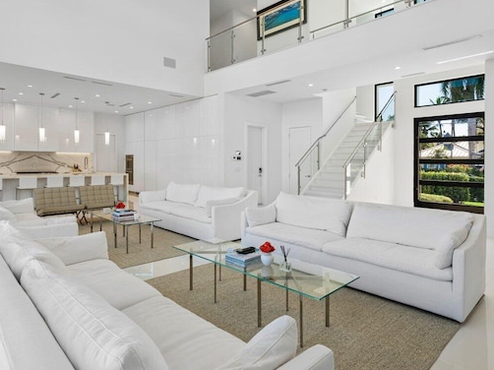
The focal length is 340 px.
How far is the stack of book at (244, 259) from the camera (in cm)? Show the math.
Edges: (224, 258), (260, 259)
Actual size ~ 33.8 cm
Size in the image = sqrt((260 - 224)**2 + (259 - 258)**2) = 36 px
Depth = focal length * actual size / size in the image = 340 * 33.8 / 36 = 319.2 cm
